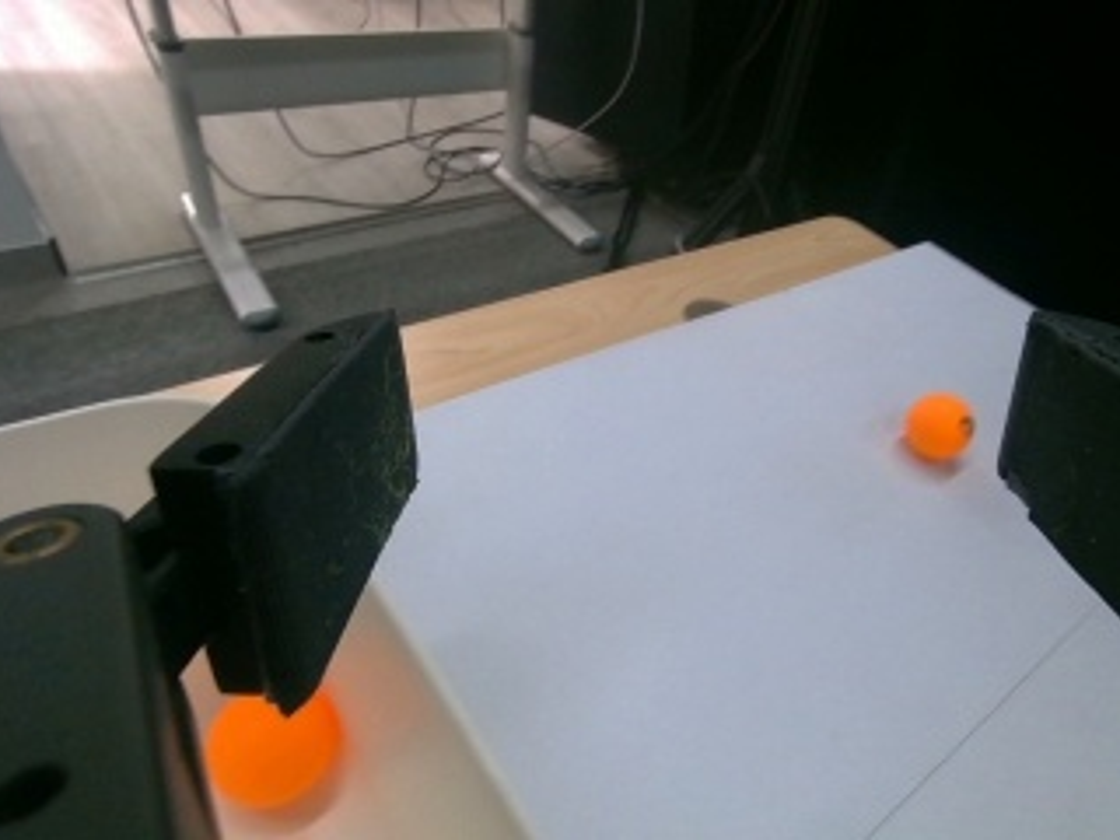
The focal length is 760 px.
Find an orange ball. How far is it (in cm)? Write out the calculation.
Position in the image: (943, 418)
Edge pixels: (916, 450), (965, 401)
Span in the image = sqrt((965 - 916)**2 + (450 - 401)**2) = 69 px
Physical span ~ 4.1 cm
Depth = focal length * physical span / span in the image = 760 * 4.1 / 69 = 45.2 cm
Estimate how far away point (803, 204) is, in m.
1.688
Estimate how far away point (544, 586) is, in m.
0.352
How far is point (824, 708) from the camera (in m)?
0.329
